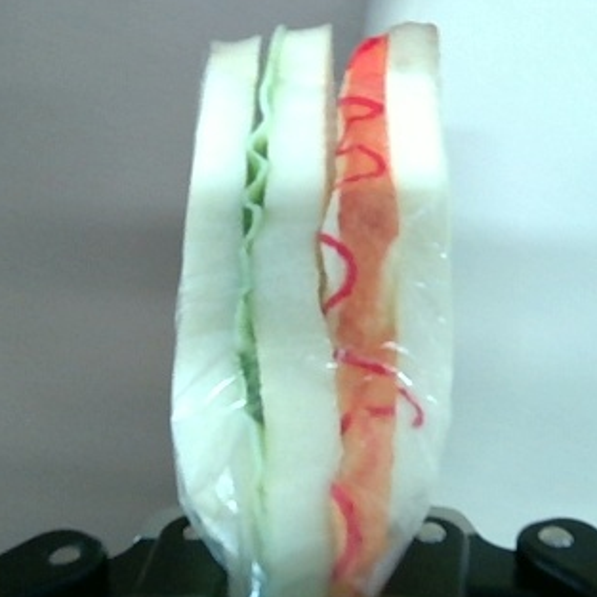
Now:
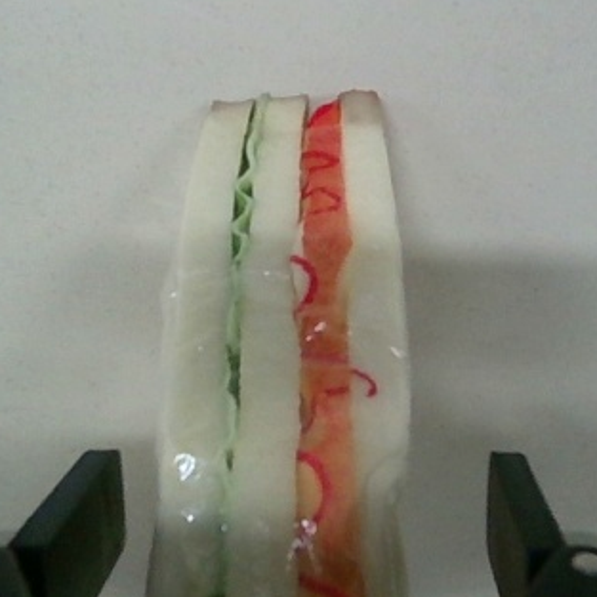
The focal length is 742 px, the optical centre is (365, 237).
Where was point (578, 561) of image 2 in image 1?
on the gripper
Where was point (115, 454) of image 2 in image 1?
on the gripper
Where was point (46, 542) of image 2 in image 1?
on the gripper
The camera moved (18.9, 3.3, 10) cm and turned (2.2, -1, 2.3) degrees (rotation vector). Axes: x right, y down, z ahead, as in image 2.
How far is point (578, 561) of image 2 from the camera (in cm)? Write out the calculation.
Match in image 1: it moves with the camera, so can't triangulate
Depth by eye ≈ 10.9 cm
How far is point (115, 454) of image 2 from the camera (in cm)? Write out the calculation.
Match in image 1: it moves with the camera, so can't triangulate
Depth by eye ≈ 15.1 cm
